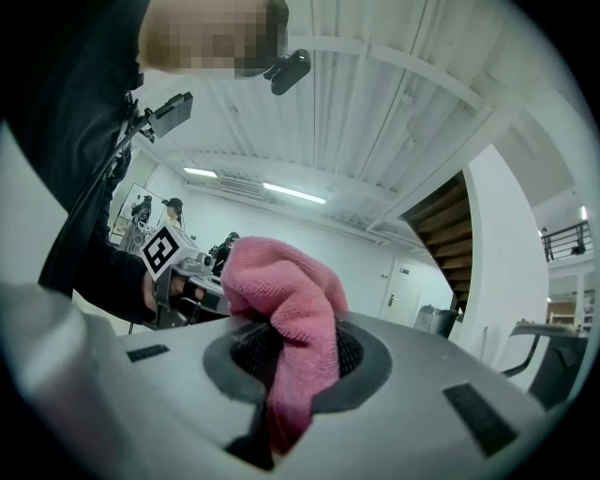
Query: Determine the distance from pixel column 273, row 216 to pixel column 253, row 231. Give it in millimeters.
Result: 668 millimeters
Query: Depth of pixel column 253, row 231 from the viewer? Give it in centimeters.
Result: 372.7 centimeters
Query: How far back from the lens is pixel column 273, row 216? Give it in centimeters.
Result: 379.0 centimeters
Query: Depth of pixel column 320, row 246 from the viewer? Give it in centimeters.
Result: 352.6 centimeters
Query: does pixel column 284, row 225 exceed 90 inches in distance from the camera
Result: yep
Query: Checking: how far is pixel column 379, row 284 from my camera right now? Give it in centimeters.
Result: 319.5 centimeters
